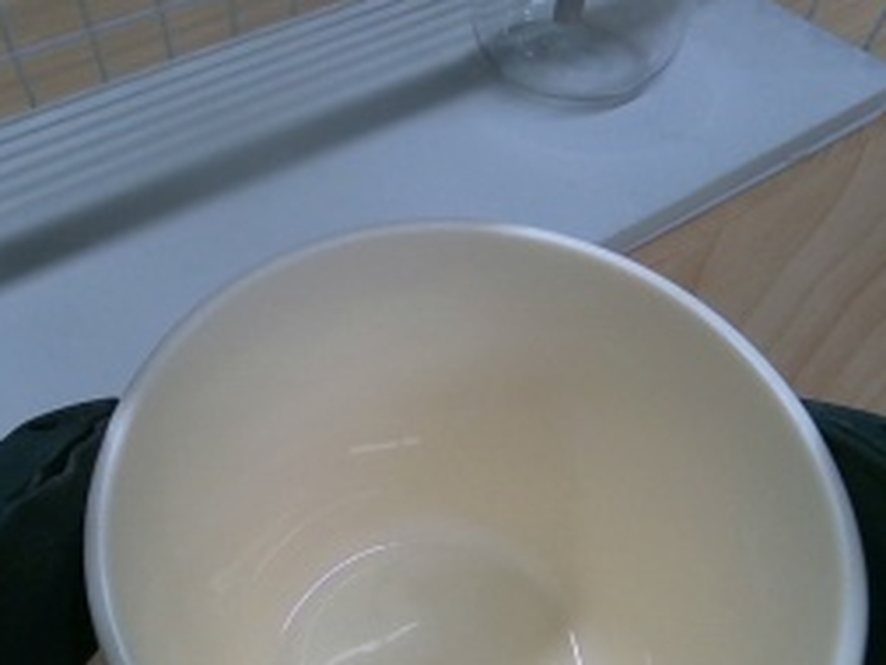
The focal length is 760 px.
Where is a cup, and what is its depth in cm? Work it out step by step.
Location: (579, 33)
Endpoints: (478, 38), (681, 38)
Span in the image = 681 − 478 = 203 px
Actual span ≈ 6.4 cm
Depth = focal length × actual span / span in the image = 760 × 6.4 / 203 = 24.0 cm
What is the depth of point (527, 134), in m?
0.25
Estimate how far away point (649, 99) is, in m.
0.26
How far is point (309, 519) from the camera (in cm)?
12.2
